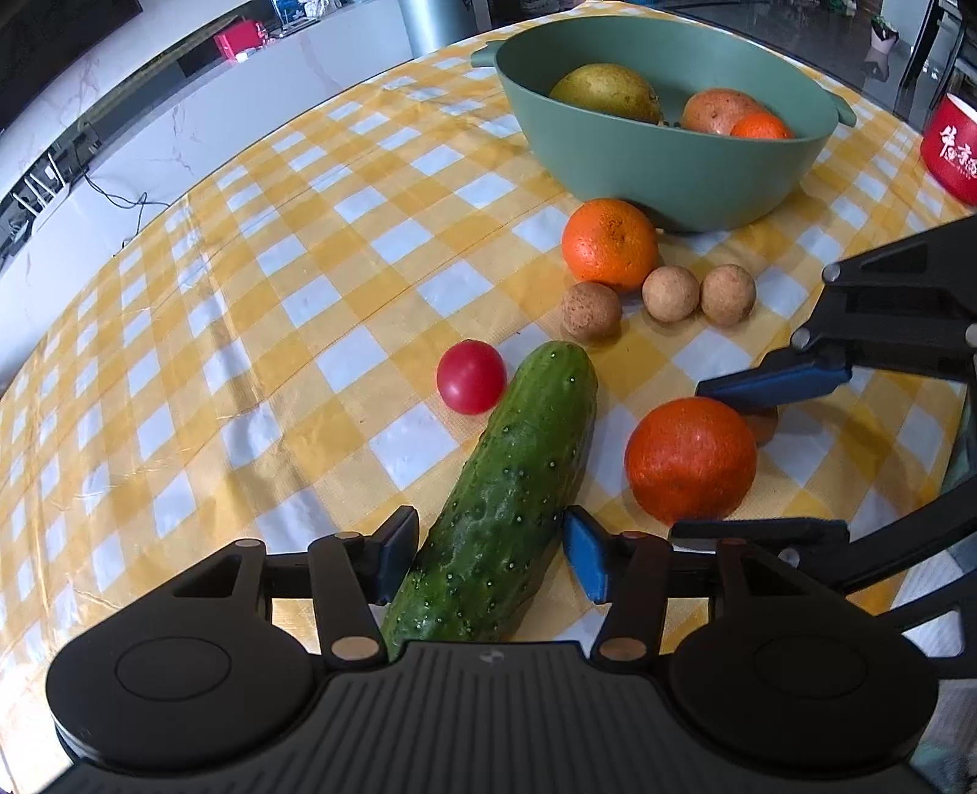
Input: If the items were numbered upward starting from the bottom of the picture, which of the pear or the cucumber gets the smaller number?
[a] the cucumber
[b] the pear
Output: a
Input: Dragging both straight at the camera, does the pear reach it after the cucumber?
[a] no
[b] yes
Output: b
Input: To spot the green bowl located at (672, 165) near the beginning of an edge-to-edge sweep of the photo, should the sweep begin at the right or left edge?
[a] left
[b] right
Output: b
